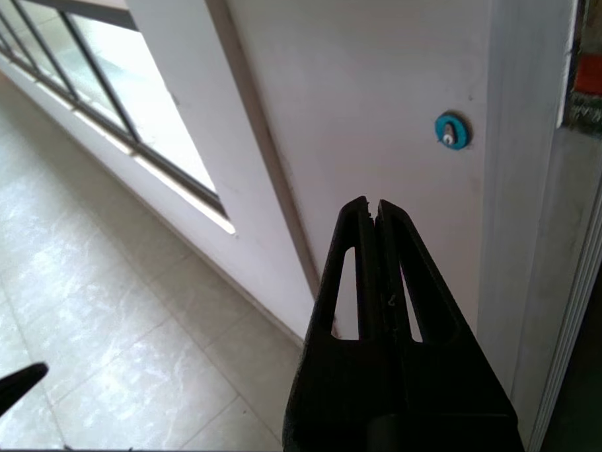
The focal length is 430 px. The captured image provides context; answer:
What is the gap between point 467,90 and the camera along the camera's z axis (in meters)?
0.459

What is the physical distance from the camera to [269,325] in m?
1.859

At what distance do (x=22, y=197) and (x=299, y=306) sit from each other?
282.3 cm

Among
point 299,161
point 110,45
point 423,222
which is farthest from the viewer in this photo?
point 110,45

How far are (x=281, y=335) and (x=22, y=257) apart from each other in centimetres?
188.5

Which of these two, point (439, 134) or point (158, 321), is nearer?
point (439, 134)

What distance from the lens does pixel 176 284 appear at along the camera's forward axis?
2.203 m

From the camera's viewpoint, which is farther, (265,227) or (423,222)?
(265,227)

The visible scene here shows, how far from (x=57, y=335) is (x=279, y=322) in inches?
46.02

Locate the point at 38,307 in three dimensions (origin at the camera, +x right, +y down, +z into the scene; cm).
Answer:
(-137.0, 42.7, 237.5)

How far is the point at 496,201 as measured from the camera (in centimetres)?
49.6

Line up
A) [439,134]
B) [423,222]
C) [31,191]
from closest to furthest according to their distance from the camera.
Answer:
[439,134], [423,222], [31,191]

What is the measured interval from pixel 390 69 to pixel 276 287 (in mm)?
1081

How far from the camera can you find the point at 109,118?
249.1cm

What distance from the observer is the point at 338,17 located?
21.73 inches

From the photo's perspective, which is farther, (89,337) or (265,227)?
(89,337)

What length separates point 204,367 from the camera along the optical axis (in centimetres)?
179.8

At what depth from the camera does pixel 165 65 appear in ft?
3.492

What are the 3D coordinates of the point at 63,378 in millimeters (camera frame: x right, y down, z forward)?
(-1036, 668, 1977)

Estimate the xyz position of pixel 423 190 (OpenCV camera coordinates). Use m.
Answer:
(0.183, -0.052, 0.626)

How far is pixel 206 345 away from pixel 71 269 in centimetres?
114.0

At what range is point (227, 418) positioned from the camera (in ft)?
5.272

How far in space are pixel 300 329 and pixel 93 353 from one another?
104.4 cm
